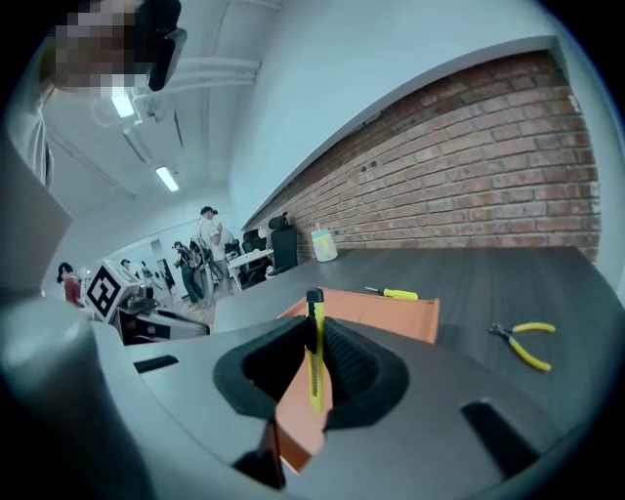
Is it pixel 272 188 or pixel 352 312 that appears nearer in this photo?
pixel 352 312

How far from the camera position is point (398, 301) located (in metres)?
0.213

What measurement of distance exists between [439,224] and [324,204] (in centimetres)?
80.7

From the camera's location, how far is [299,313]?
275mm

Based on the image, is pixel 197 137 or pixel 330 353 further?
pixel 197 137

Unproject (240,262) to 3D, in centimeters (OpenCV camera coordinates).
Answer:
(-95.3, 21.0, 184.2)

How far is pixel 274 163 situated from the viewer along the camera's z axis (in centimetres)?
129.9

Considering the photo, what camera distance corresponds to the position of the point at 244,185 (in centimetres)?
240.7

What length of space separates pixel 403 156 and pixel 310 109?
0.649m

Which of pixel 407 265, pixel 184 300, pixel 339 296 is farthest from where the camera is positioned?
pixel 184 300

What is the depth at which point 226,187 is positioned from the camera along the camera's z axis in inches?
163.23

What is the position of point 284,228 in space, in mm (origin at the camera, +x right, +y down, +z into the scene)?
(-305, -202, 1593)

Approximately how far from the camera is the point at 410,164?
56.6cm

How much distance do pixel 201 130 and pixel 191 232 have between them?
9.711 feet

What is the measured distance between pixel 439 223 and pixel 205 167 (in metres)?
4.535

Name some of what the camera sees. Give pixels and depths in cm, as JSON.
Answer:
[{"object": "yellow-and-black utility knife", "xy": [314, 353], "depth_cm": 10.2}]

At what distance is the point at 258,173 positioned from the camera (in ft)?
5.600

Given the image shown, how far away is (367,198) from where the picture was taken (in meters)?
0.828
